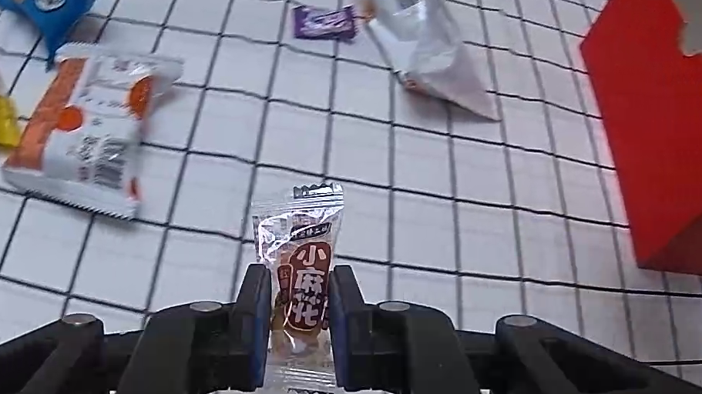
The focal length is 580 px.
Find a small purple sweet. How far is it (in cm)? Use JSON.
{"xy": [310, 22], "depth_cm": 38.9}
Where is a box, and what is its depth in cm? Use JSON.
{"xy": [657, 46], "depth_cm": 33.7}
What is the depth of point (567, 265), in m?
0.313
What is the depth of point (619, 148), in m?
0.369
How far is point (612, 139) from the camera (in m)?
0.380
